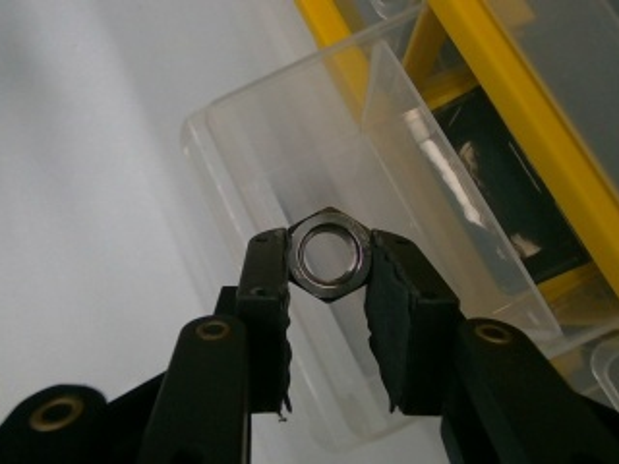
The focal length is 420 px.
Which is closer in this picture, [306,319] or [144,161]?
[306,319]

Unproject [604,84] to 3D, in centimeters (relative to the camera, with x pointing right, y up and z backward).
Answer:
(7.9, 4.0, -11.7)

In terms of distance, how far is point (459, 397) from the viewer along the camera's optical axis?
0.072 meters

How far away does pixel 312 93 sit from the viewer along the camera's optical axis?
174 millimetres

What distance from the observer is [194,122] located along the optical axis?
14.2 centimetres

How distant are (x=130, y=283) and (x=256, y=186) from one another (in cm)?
9.1

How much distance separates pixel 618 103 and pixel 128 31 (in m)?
0.269

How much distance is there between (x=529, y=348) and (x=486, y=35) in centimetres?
10.2

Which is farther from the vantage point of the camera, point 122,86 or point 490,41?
point 122,86

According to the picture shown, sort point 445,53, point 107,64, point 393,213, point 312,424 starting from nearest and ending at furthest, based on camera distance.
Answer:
point 445,53 < point 312,424 < point 393,213 < point 107,64

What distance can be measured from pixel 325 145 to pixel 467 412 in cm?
19.7

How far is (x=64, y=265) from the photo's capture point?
0.237 meters

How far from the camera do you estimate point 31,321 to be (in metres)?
0.231

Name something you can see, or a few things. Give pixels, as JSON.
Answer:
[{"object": "clear plastic drawer", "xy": [283, 124]}, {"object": "steel hex nut", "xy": [327, 254]}]

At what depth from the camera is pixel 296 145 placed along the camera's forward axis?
24.8 cm

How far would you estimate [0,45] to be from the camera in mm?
267

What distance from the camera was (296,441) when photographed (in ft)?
0.715

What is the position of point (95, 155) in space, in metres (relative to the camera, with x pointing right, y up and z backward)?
(-0.132, 0.047, -0.251)
